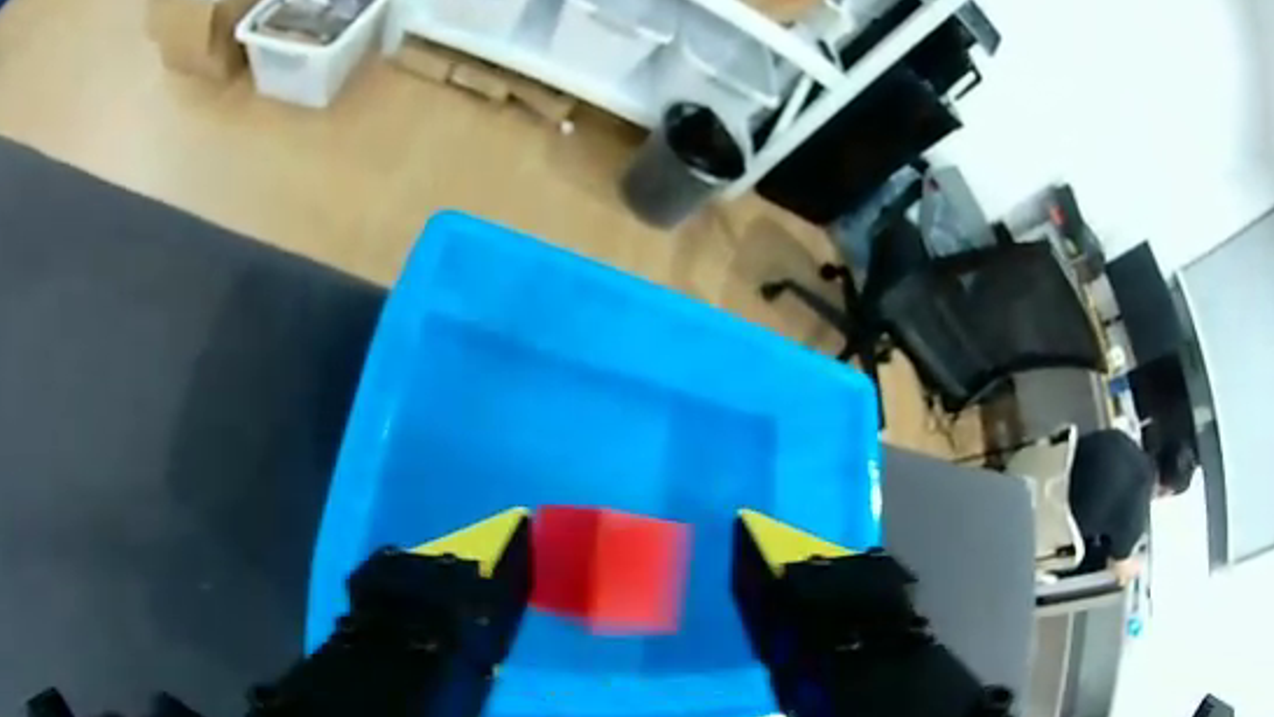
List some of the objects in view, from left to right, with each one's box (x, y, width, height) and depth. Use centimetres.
1. black trash can: [621, 103, 126, 126]; 110.3 cm
2. white plastic bin: [658, 9, 121, 124]; 116.7 cm
3. black office chair: [761, 182, 345, 236]; 95.5 cm

